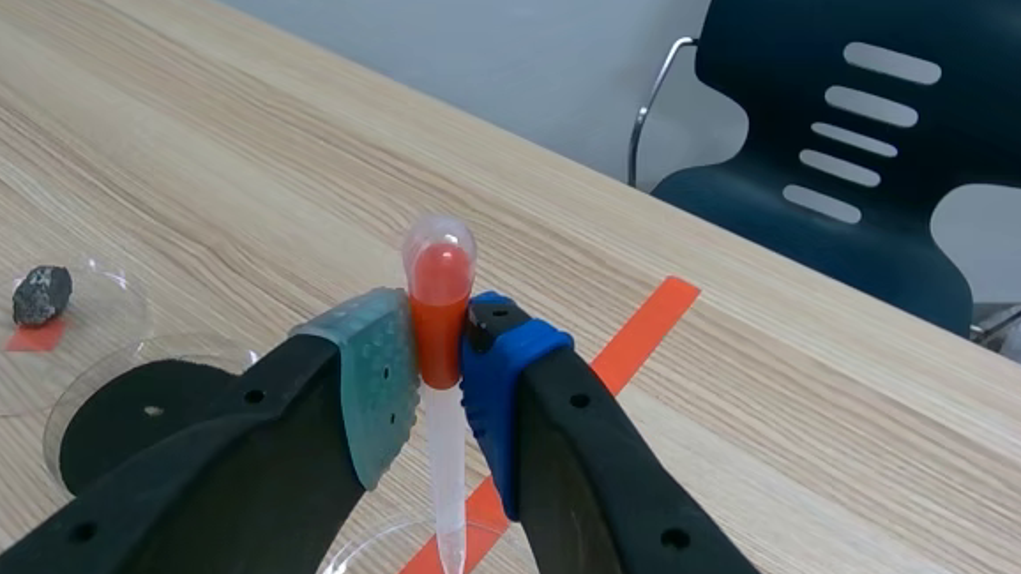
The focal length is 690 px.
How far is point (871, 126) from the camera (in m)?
0.867
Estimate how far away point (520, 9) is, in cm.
94.2
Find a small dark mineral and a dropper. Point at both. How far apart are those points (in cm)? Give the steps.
Small dark mineral: pixel (43, 294), depth ~ 30.9 cm
Dropper: pixel (440, 249), depth ~ 10.8 cm
Gap across the image ~ 19.8 cm
Depth gap = 30.9 - 10.8 = 20.1 cm
Distance = sqrt(gap across the image**2 + depth gap**2) = sqrt(19.8**2 + 20.1**2) = 28.2 cm
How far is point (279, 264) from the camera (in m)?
0.366
